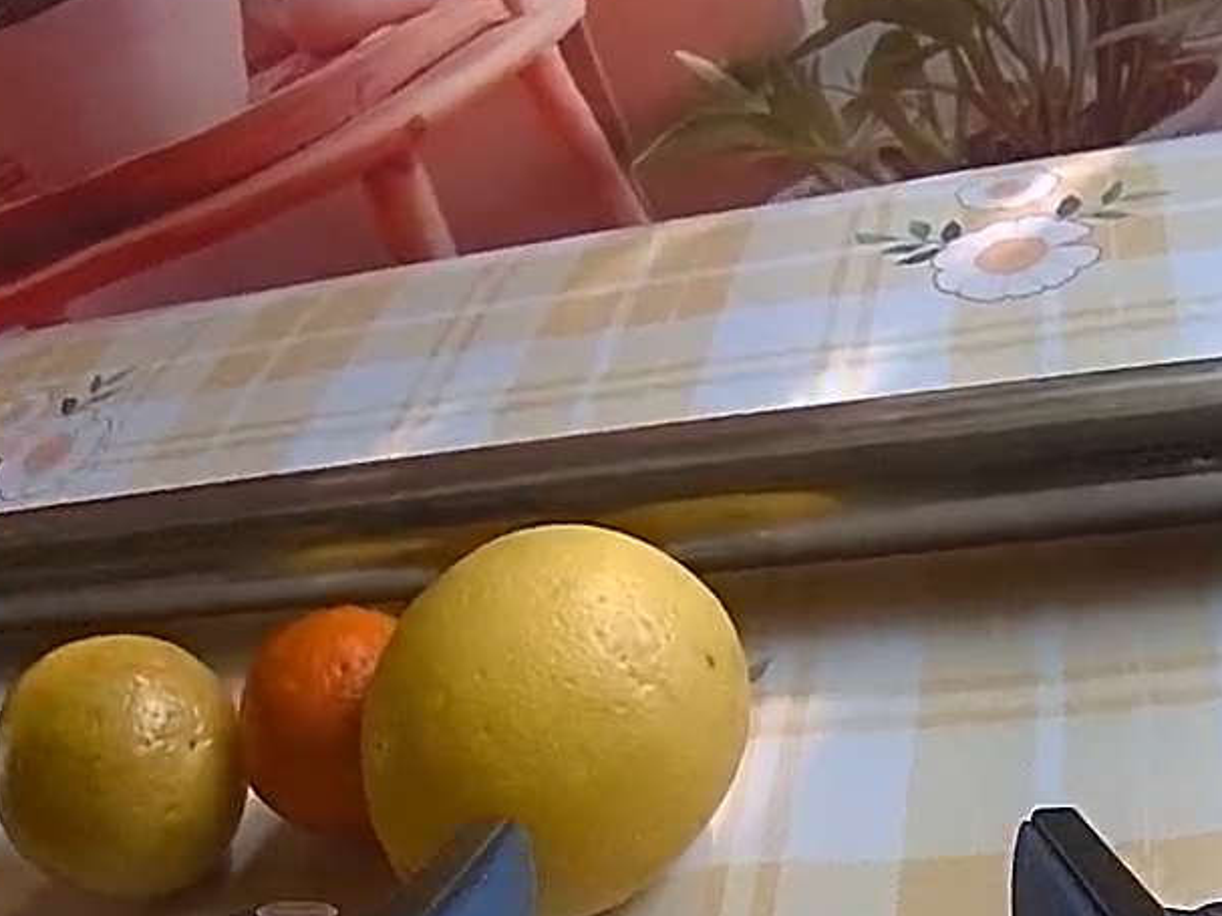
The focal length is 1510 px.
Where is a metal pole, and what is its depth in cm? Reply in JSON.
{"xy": [1194, 441], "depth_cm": 24.0}
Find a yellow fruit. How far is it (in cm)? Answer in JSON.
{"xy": [566, 687], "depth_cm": 20.1}
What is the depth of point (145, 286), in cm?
65.8
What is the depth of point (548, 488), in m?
0.27
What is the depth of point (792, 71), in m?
0.77
